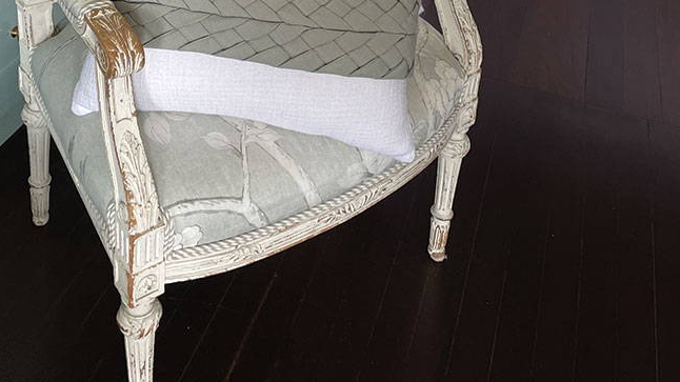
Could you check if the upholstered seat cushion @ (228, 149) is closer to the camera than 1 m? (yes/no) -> No.
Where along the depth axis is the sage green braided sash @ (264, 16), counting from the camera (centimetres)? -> That's 213.0 cm.
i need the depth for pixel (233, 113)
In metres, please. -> It's roughly 2.193 m from the lens.
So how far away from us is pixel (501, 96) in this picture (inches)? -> 125.6 in, roughly.
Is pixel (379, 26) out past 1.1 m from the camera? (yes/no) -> Yes.
